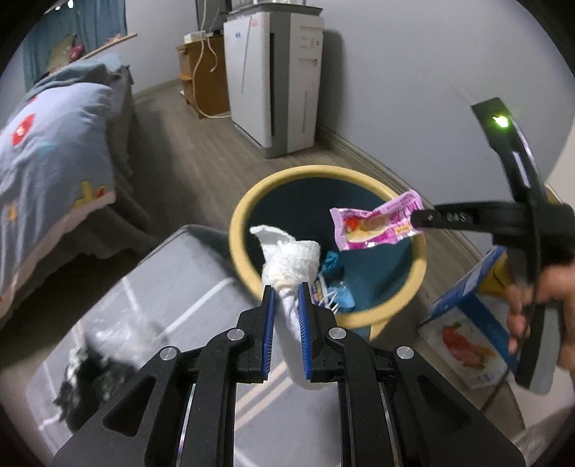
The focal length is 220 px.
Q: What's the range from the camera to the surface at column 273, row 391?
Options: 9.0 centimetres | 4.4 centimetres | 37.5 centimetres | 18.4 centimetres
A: 18.4 centimetres
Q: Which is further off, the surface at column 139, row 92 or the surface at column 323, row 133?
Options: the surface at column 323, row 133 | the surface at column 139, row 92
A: the surface at column 139, row 92
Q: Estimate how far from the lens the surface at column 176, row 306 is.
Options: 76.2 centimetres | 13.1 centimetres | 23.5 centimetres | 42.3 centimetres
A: 23.5 centimetres
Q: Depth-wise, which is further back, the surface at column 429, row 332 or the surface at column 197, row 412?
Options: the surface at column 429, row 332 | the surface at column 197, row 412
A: the surface at column 429, row 332
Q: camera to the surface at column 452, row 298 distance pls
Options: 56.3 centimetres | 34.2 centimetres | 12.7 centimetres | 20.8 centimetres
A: 34.2 centimetres
